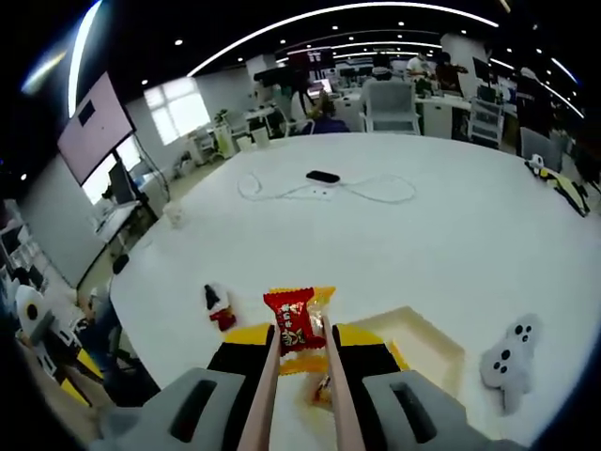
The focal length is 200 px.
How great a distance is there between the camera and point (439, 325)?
0.720ft

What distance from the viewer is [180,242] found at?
53.5 cm

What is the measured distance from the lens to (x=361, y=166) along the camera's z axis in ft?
2.019

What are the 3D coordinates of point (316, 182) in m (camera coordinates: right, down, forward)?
(0.039, -0.152, 0.592)

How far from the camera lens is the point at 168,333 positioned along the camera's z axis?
0.304 meters

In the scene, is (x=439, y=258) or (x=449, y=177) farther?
(x=449, y=177)

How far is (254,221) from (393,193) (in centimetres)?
37.6

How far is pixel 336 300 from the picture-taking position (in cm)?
30.2

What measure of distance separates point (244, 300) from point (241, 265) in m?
0.091

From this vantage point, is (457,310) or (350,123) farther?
(350,123)

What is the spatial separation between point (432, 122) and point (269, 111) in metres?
2.830

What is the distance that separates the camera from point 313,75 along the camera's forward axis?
7.024 feet

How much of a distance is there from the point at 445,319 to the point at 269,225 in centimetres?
42.8

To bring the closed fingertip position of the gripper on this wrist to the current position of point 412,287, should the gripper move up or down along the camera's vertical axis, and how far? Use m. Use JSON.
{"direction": "down", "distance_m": 0.033}

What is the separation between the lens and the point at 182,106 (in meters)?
3.663

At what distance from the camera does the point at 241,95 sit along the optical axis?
4959mm

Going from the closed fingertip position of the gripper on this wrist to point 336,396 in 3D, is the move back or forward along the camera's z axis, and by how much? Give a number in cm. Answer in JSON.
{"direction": "back", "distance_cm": 7.7}

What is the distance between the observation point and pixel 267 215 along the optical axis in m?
0.523

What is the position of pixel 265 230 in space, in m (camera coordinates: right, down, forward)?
(-0.095, -0.005, 0.477)

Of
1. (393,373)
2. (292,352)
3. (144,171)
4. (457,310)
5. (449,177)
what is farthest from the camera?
(144,171)

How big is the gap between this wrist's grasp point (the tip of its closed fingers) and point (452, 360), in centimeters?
21.5

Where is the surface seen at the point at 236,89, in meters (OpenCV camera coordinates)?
(-2.124, -4.461, 4.758)

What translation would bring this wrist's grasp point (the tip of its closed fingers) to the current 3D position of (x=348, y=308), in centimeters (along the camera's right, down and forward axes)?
(5.7, 6.2, 15.8)

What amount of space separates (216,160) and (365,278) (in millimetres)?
4631

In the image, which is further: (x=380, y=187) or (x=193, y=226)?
(x=193, y=226)

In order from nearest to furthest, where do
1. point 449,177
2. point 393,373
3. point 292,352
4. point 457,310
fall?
1. point 393,373
2. point 292,352
3. point 457,310
4. point 449,177

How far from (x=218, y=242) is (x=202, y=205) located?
29.3 centimetres
